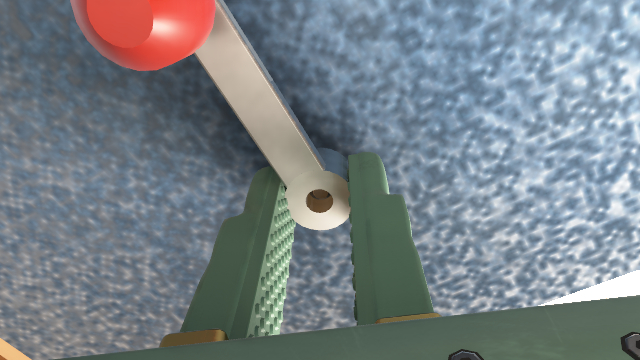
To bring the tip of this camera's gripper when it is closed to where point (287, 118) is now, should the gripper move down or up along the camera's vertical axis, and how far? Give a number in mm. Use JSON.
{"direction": "up", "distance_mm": 19}

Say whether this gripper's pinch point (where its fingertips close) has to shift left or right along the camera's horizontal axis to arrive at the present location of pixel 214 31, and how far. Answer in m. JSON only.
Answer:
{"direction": "left", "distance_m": 0.028}

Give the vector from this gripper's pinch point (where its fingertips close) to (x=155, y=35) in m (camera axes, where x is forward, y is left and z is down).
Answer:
(-0.069, 0.031, -0.029)

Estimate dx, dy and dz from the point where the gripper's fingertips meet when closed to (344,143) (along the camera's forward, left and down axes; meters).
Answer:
(0.002, -0.008, -0.014)

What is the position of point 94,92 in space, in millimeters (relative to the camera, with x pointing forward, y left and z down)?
(145, 73, -28)

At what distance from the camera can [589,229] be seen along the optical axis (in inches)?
6.88

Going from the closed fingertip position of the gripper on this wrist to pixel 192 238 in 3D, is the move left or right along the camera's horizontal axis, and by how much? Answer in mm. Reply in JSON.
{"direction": "left", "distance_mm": 50}

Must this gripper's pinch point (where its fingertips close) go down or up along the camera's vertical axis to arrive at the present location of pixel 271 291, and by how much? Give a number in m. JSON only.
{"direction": "down", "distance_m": 0.025}

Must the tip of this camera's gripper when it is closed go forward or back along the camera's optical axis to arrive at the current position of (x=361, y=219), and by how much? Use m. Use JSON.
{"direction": "back", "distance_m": 0.040}

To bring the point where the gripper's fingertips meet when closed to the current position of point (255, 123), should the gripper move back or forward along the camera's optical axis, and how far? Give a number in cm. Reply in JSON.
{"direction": "back", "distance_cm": 2.3}

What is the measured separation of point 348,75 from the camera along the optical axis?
0.14 metres

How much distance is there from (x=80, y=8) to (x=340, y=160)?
0.278 feet

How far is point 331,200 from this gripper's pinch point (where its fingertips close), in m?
0.009

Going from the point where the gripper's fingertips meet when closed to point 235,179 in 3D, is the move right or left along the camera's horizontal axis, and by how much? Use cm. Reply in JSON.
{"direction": "left", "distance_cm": 3.1}

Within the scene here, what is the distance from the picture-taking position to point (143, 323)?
0.666 feet

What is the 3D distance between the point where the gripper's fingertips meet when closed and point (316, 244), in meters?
0.04

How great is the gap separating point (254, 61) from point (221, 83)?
0.037 ft

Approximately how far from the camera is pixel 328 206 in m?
0.14

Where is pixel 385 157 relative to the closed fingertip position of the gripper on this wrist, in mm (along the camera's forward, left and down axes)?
(5, -22, -10)
